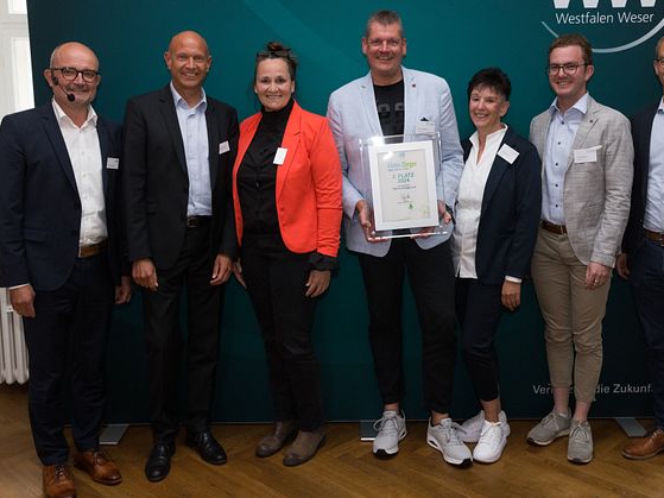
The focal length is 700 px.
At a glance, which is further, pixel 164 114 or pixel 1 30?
pixel 1 30

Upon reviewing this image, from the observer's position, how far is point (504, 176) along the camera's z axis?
2.86 metres

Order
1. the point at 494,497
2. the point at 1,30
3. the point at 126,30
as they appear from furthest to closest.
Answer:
1. the point at 1,30
2. the point at 126,30
3. the point at 494,497

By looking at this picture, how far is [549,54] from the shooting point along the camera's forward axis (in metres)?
2.90

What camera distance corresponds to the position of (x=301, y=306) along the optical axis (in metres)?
2.97

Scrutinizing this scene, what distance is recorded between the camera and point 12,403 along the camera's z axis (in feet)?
13.0

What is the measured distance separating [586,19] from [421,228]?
4.27 feet

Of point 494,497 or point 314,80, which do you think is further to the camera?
point 314,80

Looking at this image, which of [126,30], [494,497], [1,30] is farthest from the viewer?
[1,30]

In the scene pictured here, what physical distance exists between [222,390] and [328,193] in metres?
1.27

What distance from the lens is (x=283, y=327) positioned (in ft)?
9.84

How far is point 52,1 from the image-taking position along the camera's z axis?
327 cm

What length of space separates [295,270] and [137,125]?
34.0 inches

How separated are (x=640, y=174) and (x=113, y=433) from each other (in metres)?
2.73

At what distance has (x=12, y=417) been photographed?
12.4ft

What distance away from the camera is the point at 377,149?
2.88 m

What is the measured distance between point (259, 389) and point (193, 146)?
1.31 m

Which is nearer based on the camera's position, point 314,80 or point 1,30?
point 314,80

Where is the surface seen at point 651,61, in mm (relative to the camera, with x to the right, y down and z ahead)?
(1502, -883, 3222)

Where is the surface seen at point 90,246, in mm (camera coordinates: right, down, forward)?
(-959, -9, 2835)

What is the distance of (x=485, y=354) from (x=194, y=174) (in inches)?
57.9

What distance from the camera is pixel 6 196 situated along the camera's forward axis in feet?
8.66

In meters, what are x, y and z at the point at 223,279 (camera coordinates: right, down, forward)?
(-0.46, 0.13, 3.04)
